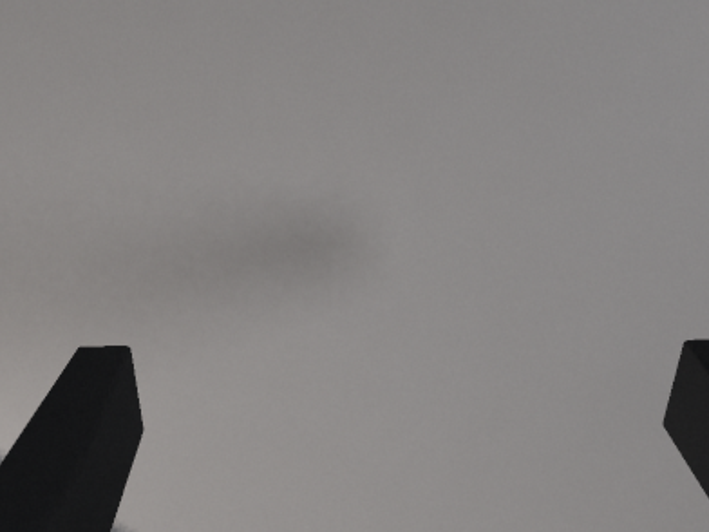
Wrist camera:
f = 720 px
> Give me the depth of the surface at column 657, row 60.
13 centimetres
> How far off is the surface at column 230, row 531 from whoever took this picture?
17 centimetres
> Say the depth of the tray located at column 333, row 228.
14 centimetres
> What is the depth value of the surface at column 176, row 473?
16 centimetres
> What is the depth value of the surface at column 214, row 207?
14 centimetres
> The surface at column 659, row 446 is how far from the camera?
16 centimetres
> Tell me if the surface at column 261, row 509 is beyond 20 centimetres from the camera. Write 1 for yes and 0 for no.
0
